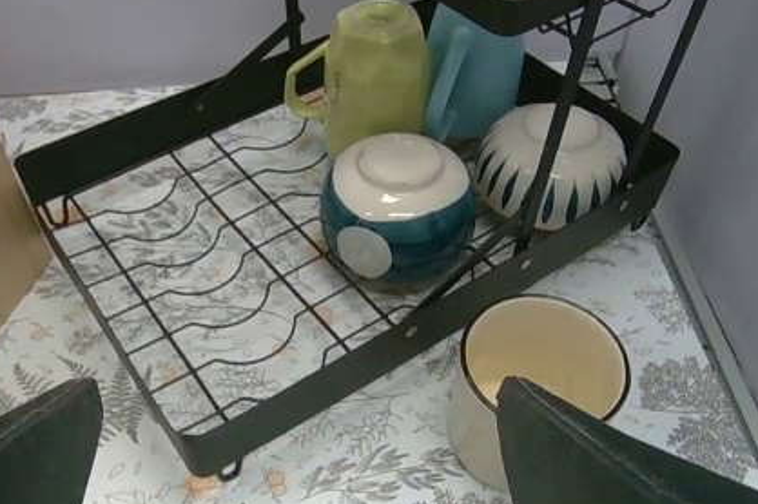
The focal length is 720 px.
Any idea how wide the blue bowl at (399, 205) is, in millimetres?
105 mm.
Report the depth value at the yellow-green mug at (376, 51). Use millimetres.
497 mm.
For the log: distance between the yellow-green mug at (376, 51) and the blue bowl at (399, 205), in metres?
0.117 m.
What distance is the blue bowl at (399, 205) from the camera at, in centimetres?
46.5 cm.
